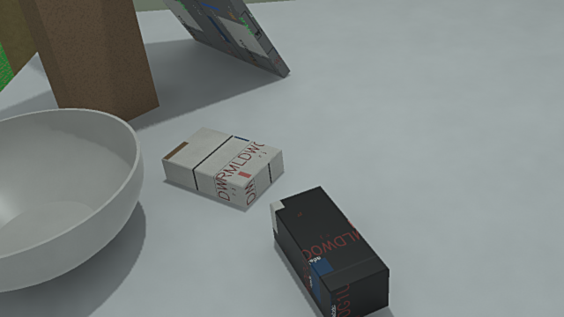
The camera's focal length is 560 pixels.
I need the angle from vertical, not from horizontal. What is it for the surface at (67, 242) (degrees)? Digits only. 3
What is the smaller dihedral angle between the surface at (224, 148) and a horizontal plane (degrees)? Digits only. 0
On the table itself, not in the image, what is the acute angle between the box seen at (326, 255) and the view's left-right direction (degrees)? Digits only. 66
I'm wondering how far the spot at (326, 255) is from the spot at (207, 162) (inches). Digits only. 5.6
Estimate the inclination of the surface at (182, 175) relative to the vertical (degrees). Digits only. 0
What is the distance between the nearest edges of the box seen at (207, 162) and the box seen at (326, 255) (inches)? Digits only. 1.5
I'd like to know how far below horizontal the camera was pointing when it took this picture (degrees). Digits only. 36
